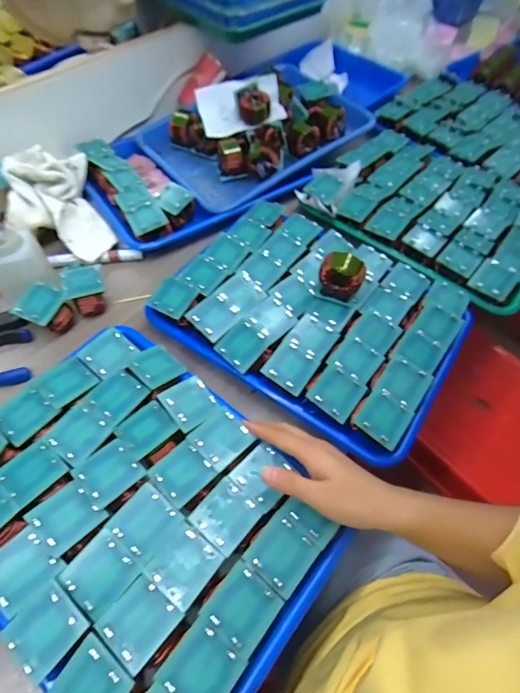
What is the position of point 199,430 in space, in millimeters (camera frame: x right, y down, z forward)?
(-55, 76, 365)

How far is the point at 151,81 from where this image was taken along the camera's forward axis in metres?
0.686

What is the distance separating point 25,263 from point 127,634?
1.226ft

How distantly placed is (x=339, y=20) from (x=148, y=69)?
59.8cm

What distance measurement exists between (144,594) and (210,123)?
0.669 metres

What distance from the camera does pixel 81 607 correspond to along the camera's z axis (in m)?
0.291

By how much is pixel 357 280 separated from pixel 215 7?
51.5 centimetres

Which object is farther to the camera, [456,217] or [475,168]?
[475,168]

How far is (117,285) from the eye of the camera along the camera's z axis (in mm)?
568

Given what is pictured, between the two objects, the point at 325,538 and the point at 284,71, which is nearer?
the point at 325,538

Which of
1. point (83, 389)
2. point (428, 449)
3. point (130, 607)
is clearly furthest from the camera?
point (428, 449)

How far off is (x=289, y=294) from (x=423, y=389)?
17.7 centimetres

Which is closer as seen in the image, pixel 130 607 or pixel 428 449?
pixel 130 607

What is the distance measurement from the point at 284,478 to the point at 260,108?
572mm

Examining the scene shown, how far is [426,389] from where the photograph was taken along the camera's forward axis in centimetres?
39.9

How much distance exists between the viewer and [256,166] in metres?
0.627

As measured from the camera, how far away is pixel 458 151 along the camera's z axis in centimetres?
72.5

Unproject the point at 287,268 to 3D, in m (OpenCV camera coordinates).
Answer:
(0.034, -0.096, 0.495)

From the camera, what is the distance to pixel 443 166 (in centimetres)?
66.1

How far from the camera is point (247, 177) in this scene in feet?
2.148

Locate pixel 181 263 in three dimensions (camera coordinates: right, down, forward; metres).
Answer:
(-0.112, -0.118, 0.573)

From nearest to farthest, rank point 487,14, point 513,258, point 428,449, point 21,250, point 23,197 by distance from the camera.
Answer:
point 21,250, point 23,197, point 513,258, point 428,449, point 487,14

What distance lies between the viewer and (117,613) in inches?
11.48
